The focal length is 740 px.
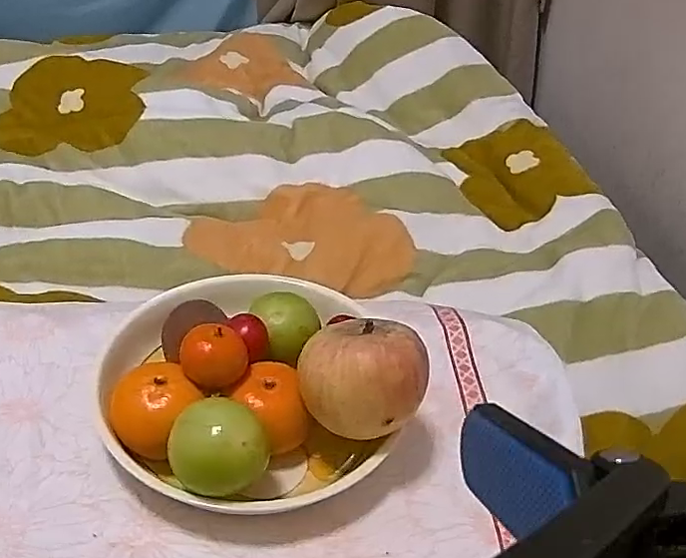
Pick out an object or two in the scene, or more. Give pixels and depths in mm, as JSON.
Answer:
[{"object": "fruit bowl", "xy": [136, 339], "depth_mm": 484}]

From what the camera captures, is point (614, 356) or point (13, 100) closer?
point (614, 356)

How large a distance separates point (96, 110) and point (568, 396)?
843 millimetres

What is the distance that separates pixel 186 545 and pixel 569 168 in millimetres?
808

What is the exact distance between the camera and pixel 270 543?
0.398 m

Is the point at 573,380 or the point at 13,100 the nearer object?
the point at 573,380

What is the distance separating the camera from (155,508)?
16.05 inches

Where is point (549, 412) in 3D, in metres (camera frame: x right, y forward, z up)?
(0.137, 0.468, -0.087)

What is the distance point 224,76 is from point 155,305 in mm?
803

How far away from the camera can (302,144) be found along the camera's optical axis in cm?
102.7

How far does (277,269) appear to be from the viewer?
86.5 cm

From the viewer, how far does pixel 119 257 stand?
850mm

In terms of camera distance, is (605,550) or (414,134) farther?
(414,134)

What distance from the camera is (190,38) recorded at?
4.640ft

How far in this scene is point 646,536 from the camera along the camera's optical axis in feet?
0.275

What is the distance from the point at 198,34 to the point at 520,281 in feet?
3.006

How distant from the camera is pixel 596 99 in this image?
53.41 inches

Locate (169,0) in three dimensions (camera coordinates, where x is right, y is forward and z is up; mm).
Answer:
(-378, 1552, 625)
